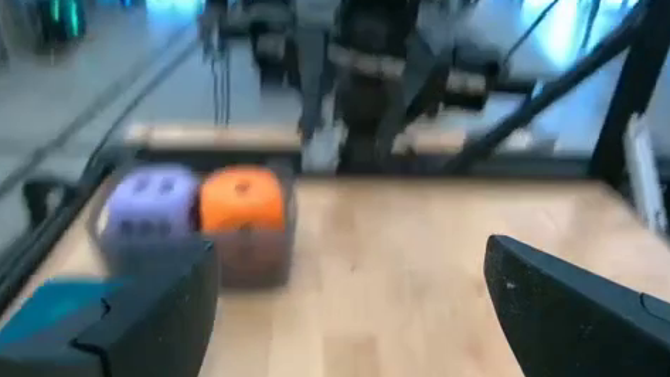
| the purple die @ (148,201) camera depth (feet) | 1.4 |
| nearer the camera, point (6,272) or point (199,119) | point (6,272) |
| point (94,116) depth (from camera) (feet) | 9.5 |
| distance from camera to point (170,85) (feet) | 11.4 |
